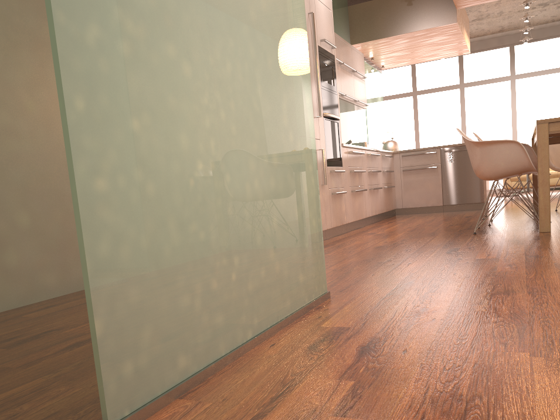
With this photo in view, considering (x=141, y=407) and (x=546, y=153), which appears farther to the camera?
(x=546, y=153)

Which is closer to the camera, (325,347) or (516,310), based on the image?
(325,347)

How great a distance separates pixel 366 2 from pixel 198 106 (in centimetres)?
750

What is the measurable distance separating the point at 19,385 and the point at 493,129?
38.5 ft

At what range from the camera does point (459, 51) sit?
30.8 feet

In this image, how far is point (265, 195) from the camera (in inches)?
67.2

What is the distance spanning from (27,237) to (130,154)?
1.87 meters

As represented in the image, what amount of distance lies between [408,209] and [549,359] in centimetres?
625

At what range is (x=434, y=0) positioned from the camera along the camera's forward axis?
25.4 ft

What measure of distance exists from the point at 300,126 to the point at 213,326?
3.10ft

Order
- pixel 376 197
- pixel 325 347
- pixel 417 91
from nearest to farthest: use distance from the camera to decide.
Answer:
pixel 325 347 → pixel 376 197 → pixel 417 91

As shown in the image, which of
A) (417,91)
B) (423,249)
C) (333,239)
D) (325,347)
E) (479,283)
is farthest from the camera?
(417,91)

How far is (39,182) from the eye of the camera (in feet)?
9.15

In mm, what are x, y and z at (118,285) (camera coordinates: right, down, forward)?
(-333, 155, 1051)

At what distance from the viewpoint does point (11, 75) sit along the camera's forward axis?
2.70 m

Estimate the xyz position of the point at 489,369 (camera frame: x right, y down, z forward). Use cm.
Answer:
(50, 38, 120)

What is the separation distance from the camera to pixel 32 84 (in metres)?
2.82

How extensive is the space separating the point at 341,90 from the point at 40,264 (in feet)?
15.0

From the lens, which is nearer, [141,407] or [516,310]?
[141,407]

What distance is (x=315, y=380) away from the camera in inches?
48.1

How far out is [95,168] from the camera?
3.37 ft

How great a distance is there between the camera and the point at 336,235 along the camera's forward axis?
502cm

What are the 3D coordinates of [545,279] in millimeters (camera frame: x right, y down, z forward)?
(1115, 293, 2174)
